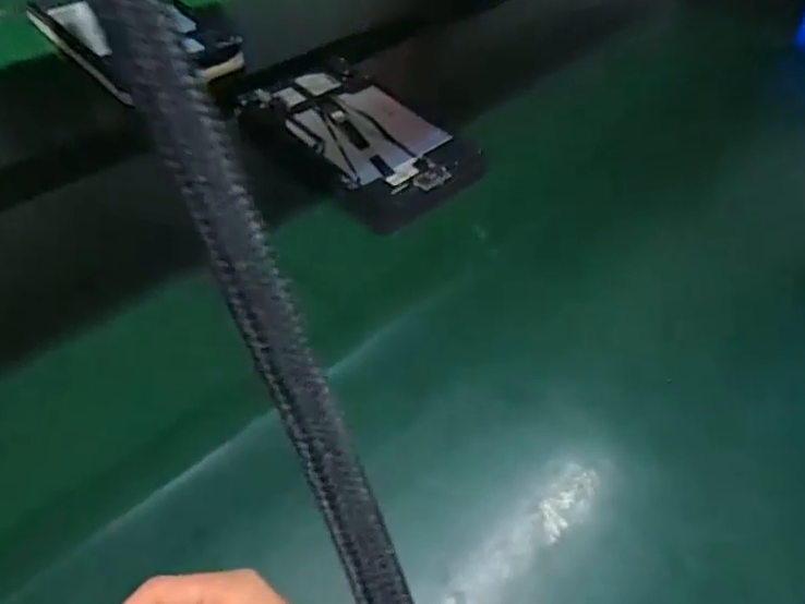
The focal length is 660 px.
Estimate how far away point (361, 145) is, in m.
0.70
